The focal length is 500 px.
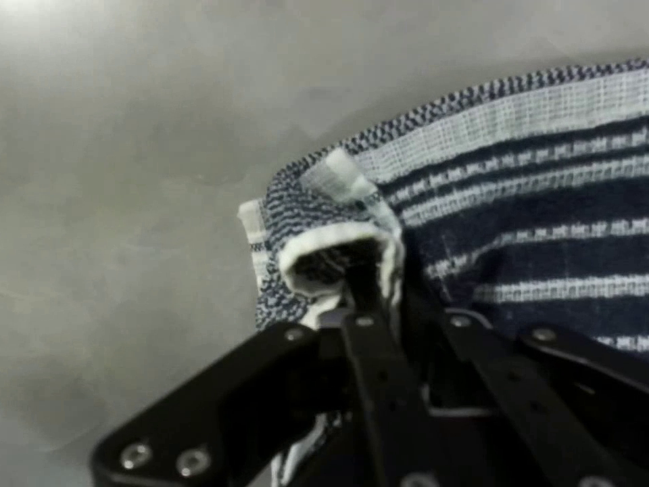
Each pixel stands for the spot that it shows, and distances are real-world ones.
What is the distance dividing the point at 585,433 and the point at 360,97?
0.151m

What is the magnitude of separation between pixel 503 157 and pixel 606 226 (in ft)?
0.157

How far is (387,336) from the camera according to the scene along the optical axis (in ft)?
0.395

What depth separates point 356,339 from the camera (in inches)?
4.66

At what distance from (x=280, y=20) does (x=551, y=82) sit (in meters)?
0.106

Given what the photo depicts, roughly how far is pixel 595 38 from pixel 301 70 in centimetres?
11.4

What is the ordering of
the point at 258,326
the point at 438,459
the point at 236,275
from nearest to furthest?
the point at 438,459 < the point at 258,326 < the point at 236,275

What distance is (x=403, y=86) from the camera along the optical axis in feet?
0.657

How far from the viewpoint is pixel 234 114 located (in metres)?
0.202

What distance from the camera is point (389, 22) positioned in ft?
0.652

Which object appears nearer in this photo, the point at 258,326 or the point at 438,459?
the point at 438,459

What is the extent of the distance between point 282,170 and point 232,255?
41mm

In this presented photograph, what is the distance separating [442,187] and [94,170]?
142mm

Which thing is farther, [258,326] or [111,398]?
[111,398]

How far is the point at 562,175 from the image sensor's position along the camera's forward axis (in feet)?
0.638

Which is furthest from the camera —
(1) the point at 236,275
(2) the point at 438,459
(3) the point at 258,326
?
(1) the point at 236,275

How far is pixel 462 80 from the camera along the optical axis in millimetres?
200

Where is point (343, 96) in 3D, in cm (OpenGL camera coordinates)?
(0.7, 5.9, -20.1)

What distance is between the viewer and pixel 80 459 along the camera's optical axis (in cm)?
21.1

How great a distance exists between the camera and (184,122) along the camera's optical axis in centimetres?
20.2

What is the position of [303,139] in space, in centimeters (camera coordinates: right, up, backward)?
(-0.9, 4.2, -20.2)

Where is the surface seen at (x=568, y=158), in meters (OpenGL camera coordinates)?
(0.092, 0.032, -0.193)
